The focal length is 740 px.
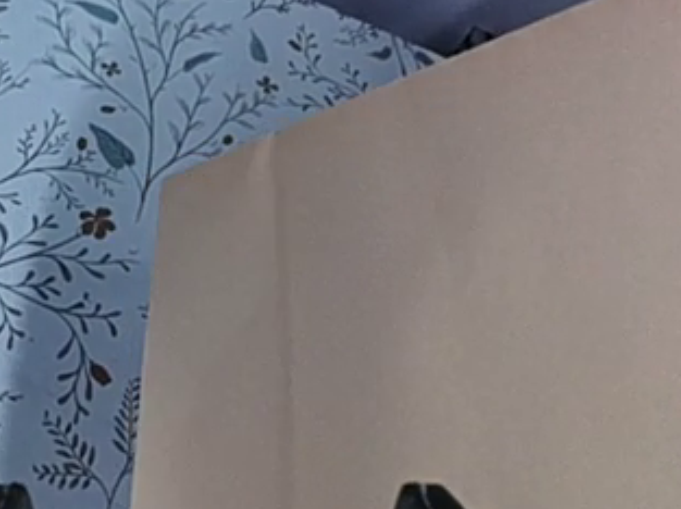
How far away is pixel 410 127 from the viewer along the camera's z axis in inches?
10.02

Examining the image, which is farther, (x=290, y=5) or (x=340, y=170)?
(x=290, y=5)

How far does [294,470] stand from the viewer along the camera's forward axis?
21.4cm

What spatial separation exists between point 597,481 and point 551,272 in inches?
2.43

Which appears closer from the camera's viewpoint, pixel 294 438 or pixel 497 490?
pixel 497 490

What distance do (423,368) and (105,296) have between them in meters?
0.175

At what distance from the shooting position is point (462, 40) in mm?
645

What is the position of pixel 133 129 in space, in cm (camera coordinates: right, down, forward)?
(-11.2, -6.8, 38.8)

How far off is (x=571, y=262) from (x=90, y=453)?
201 mm

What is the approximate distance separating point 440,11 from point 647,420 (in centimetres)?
51.1

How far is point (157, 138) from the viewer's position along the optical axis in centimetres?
39.3

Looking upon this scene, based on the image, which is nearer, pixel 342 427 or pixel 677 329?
pixel 677 329

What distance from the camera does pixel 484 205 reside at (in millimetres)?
227

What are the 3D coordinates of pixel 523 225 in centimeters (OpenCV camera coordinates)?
(5.4, -0.8, 21.7)

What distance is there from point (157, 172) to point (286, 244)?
152 millimetres

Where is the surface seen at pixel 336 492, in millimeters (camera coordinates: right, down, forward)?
(0, 68, 205)

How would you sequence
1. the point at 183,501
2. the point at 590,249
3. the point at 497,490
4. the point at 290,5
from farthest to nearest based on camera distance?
the point at 290,5, the point at 183,501, the point at 590,249, the point at 497,490

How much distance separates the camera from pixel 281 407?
8.92 inches

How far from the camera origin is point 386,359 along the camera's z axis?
218mm

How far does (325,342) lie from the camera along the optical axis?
23.0 cm

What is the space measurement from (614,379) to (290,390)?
9.7cm

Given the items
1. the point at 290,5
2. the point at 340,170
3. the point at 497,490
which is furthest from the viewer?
the point at 290,5

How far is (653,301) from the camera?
18.7cm
